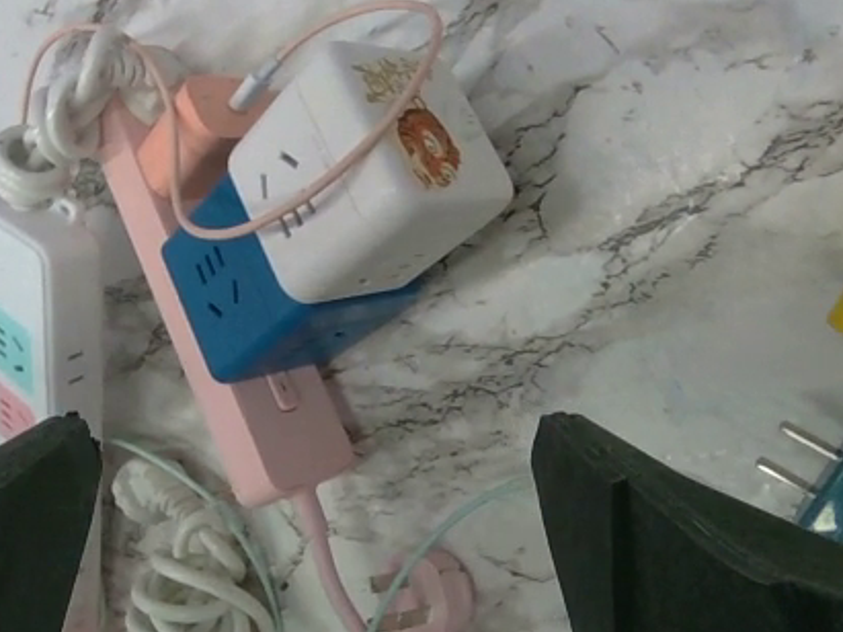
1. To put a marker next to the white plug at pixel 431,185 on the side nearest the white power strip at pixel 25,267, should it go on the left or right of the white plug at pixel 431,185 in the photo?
Left
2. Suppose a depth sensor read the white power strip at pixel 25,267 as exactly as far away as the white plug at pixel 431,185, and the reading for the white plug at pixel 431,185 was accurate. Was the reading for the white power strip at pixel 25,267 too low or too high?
Too low
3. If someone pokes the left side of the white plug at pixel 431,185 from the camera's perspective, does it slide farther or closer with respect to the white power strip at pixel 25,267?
Farther
